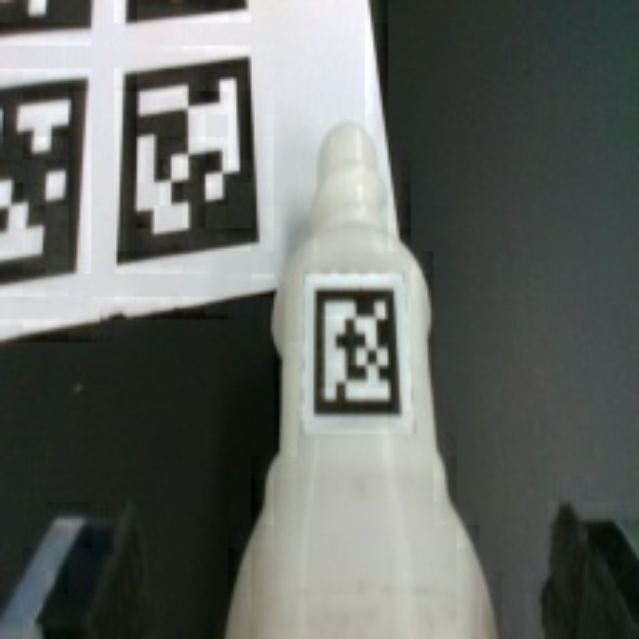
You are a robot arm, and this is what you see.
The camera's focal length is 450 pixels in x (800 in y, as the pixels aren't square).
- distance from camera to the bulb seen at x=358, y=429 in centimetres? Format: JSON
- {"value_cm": 9.6}
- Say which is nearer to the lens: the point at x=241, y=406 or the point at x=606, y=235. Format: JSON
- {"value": "point at x=241, y=406"}
